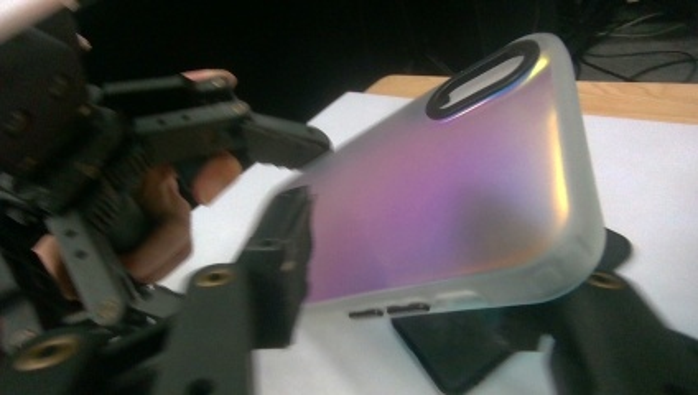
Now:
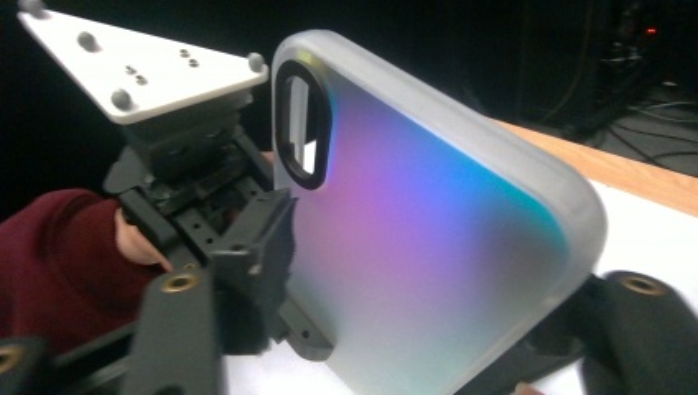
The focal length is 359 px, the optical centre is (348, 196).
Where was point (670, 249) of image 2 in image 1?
[651, 162]
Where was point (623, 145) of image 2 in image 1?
[598, 72]
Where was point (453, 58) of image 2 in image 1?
[410, 28]
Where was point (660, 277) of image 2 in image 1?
[646, 194]
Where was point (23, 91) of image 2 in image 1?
out of view
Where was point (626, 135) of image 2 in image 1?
[600, 63]
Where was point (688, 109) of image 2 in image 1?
[657, 21]
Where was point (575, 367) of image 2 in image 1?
hidden
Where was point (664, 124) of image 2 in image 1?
[635, 42]
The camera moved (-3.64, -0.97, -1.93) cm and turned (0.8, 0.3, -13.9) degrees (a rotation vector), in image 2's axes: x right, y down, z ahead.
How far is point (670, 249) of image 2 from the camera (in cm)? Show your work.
In image 1: (651, 162)
Lens distortion: small
Corrected for the turn = (651, 162) rotated by (-0.8, -0.3, 13.9) degrees = (647, 240)
Disparity in x = 647 - 670 = -23 px
Pixels from centre = 647 - 348 = 299 px
Depth = (focal length × move right - pixels from centre × move ahead) / disparity = (359 × (-3.64) - 299 × (-1.93)) / (-23) = (-1306.76 - (-577.07)) / (-23) = -729.69 / (-23) = 31.7 cm
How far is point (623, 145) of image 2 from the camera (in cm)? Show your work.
In image 1: (598, 72)
Lens distortion: small
Corrected for the turn = (598, 72) rotated by (-0.8, -0.3, 13.9) degrees = (616, 141)
Disparity in x = 616 - 623 = -7 px, too small to triangulate
Depth ≈ 147.6 cm
